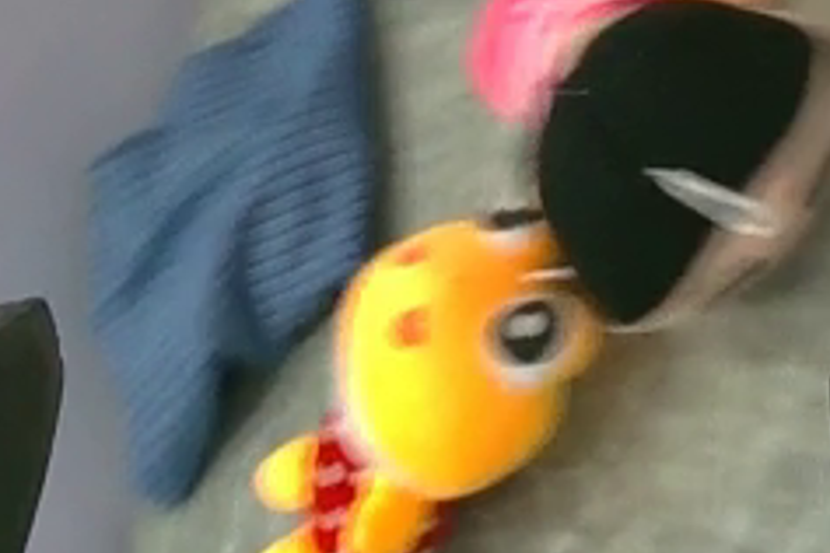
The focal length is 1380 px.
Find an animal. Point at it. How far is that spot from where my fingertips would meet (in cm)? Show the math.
Where the fingertips would meet: pixel (436, 343), depth ≈ 14.9 cm
Animal: pixel (464, 327), depth ≈ 51.9 cm
Ahead = object depth − fingertip depth = 51.9 − 14.9 = 37.0 cm
Right of the fingertips ≈ -0.3 cm
Down from the fingertips ≈ 4.0 cm
Total distance = √(ahead² + right² + down²) = √(37.0² + (-0.3)² + 4.0²) = 37.2 cm
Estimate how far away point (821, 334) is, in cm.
47.1
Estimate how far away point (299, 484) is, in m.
0.62
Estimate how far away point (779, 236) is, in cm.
45.6
